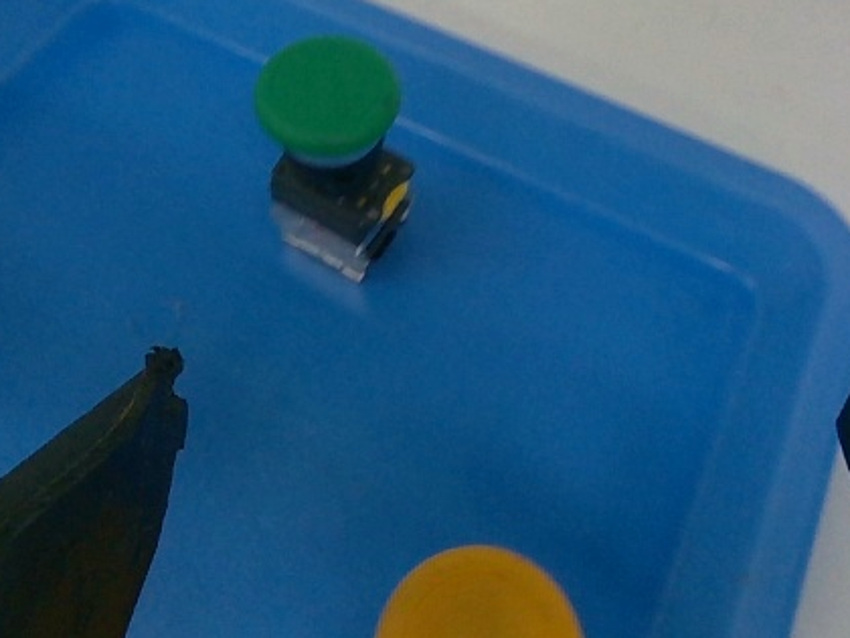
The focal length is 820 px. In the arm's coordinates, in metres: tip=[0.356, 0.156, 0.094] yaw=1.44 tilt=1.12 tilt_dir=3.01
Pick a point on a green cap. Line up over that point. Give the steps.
Green cap: pixel (324, 94)
Going straight down, the gripper lands at: (460, 586)
Error right in the image ~ -0.040 m
Error up in the image ~ 0.107 m
Image right, in the arm's axes = (cos(yaw), sin(yaw)) = (cos(1.44), sin(1.44)) = (0.130, 0.991)
Image up, in the arm's axes = (-sin(yaw), cos(yaw)) = (-0.991, 0.130)
Move = error right * image right + error up * image up = -0.040 * (0.130, 0.991) + 0.107 * (-0.991, 0.130) = (-0.111, -0.026) m
New position = tip + move = (0.356, 0.156) + (-0.111, -0.026) = (0.245, 0.130) m
Length of the move = sqrt((-0.111)**2 + (-0.026)**2) = 0.114 m
Lined up before the move (within 0.02 m)? 0.114 >= 0.02, so no
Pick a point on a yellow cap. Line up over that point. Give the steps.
Yellow cap: pixel (480, 620)
Going straight down, the gripper lands at: (460, 586)
Error right in the image ~ 0.000 m
Error up in the image ~ -0.017 m
Image right, in the arm's axes = (cos(yaw), sin(yaw)) = (cos(1.44), sin(1.44)) = (0.130, 0.991)
Image up, in the arm's axes = (-sin(yaw), cos(yaw)) = (-0.991, 0.130)
Move = error right * image right + error up * image up = 0.000 * (0.130, 0.991) + (-0.017) * (-0.991, 0.130) = (0.017, -0.002) m
New position = tip + move = (0.356, 0.156) + (0.017, -0.002) = (0.373, 0.154) m
Length of the move = sqrt(0.017**2 + (-0.002)**2) = 0.017 m
Lined up before the move (within 0.02 m)? 0.017 < 0.02, so yes
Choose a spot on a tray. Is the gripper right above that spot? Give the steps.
Tray: pixel (589, 316)
Going straight down, the gripper lands at: (460, 586)
Error right in the image ~ 0.042 m
Error up in the image ~ 0.083 m
Image right, in the arm's axes = (cos(yaw), sin(yaw)) = (cos(1.44), sin(1.44)) = (0.130, 0.991)
Image up, in the arm's axes = (-sin(yaw), cos(yaw)) = (-0.991, 0.130)
Move = error right * image right + error up * image up = 0.042 * (0.130, 0.991) + 0.083 * (-0.991, 0.130) = (-0.077, 0.052) m
New position = tip + move = (0.356, 0.156) + (-0.077, 0.052) = (0.279, 0.208) m
Length of the move = sqrt((-0.077)**2 + 0.052**2) = 0.093 m
Lined up (within 0.02 m)? 0.093 >= 0.02, so no
